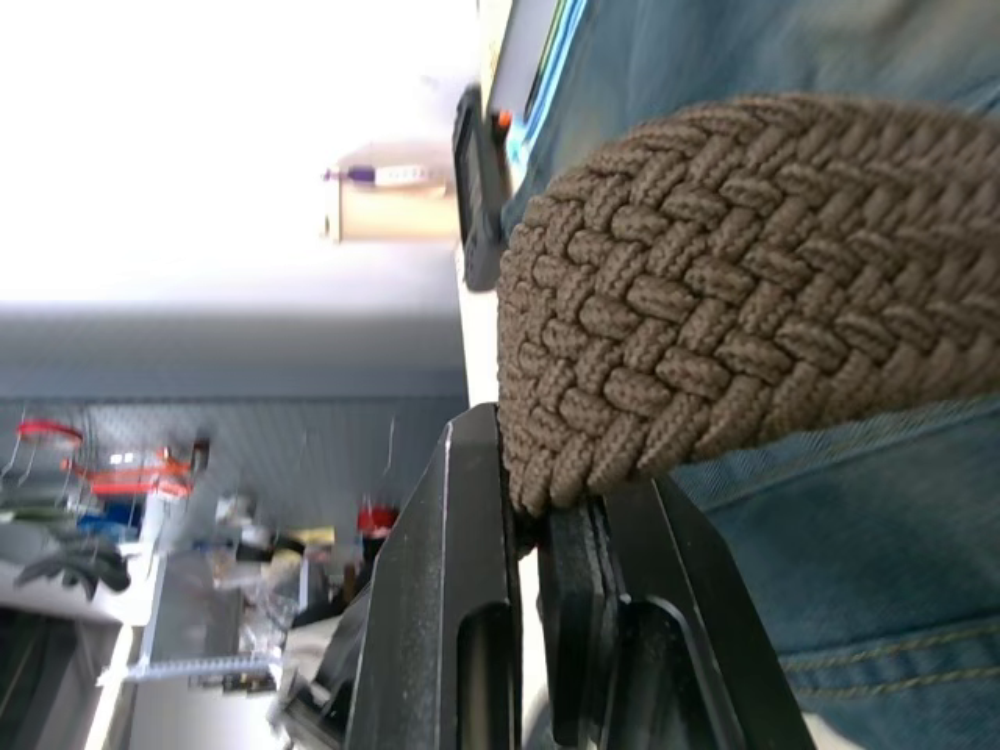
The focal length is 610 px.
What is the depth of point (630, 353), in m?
0.062
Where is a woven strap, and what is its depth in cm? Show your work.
Position in the image: (761, 269)
Edge pixels: (700, 108), (788, 432)
Size in pixels = √((788 - 700)² + (432 - 108)²) = 336 px
Real size ≈ 3.5 cm
Distance from the camera = focal length · real size / size in pixels = 610 · 3.5 / 336 = 6.4 cm
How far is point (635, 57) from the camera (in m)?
0.314
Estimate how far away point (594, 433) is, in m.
0.063
